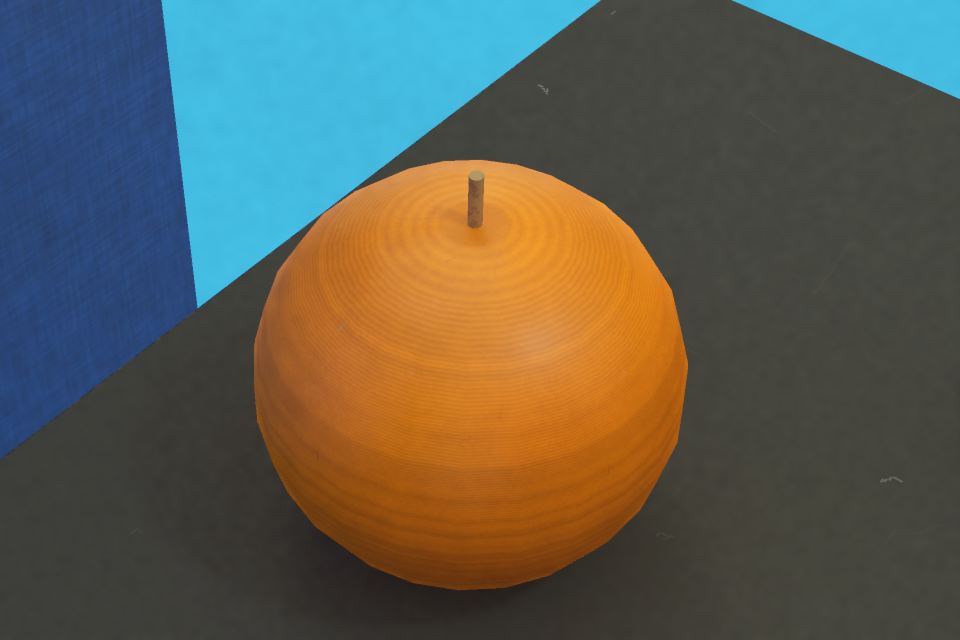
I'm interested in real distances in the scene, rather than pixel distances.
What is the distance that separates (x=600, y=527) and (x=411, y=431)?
1.55 inches

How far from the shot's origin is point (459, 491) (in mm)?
284

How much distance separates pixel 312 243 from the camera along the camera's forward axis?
0.304 meters

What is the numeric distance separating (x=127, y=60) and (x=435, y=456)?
0.400 metres

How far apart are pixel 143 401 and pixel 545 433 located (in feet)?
0.355

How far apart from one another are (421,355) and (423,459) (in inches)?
0.65

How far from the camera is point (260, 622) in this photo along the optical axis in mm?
321

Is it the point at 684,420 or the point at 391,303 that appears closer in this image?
the point at 391,303

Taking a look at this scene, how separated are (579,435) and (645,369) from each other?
0.056ft

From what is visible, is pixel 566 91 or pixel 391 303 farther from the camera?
pixel 566 91

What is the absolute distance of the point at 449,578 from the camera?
30.1 centimetres

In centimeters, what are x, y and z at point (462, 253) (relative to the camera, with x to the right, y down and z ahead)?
(-0.3, -1.1, 28.8)

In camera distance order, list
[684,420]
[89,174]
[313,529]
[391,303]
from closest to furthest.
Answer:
[391,303] < [313,529] < [684,420] < [89,174]

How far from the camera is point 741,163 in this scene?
1.368 ft

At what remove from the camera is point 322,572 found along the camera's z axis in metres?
0.329

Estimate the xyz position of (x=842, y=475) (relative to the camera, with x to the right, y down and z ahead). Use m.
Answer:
(0.071, 0.030, 0.349)

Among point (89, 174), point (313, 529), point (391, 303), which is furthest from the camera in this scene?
point (89, 174)

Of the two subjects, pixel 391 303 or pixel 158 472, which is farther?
pixel 158 472

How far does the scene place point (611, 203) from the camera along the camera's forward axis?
406 mm

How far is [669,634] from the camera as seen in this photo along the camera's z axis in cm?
32.1

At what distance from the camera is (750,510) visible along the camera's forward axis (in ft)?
1.123

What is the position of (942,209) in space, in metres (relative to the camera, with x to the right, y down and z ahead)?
(0.105, -0.025, 0.407)

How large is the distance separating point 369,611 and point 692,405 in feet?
0.268
